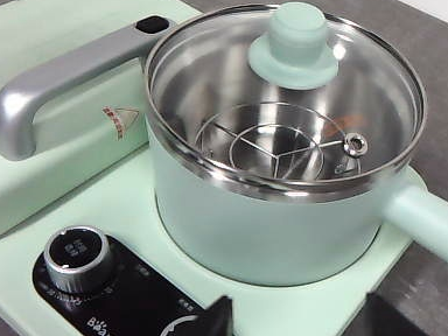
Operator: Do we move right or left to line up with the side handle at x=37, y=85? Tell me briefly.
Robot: Left!
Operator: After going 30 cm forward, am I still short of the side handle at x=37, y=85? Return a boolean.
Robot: false
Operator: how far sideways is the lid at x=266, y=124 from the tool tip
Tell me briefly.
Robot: Roughly 2.1 cm to the left.
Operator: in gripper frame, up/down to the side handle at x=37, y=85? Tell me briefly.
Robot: A correction of 1.9 cm up.
